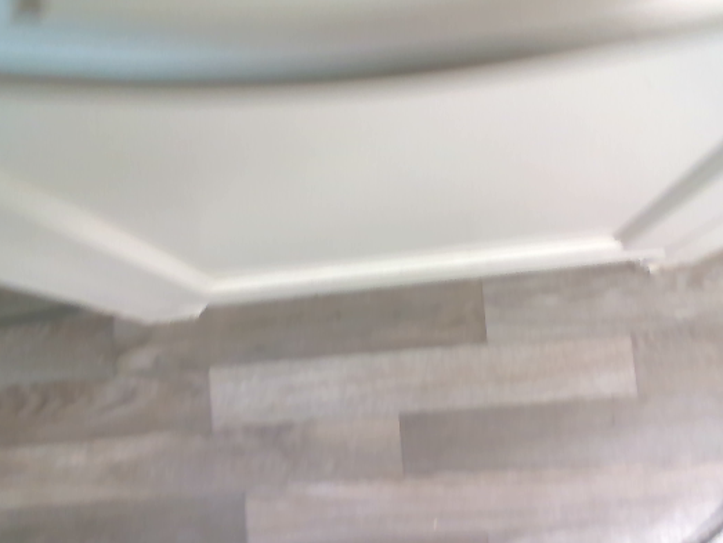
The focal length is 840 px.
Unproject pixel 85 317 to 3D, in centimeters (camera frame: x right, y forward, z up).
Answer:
(-29.8, 91.5, -4.9)

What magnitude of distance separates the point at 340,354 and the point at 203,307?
5.99 inches

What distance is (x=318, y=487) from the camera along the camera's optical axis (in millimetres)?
887

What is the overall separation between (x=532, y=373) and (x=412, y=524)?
8.00 inches

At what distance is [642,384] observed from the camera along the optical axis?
0.88 metres

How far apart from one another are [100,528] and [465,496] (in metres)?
0.39

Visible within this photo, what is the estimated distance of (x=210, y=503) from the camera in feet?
2.92

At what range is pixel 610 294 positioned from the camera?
887mm

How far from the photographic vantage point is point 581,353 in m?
0.88

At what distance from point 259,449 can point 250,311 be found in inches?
5.81

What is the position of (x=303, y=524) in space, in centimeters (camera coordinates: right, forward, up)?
(-6.1, 88.2, -26.6)

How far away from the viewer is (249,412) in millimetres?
896

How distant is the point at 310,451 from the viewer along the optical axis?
2.916 feet

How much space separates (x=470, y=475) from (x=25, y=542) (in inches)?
18.62

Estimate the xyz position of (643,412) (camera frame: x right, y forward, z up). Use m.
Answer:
(0.294, 0.873, -0.147)

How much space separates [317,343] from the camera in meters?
0.90

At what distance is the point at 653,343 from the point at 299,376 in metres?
0.38

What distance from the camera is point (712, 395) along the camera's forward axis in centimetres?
87.1
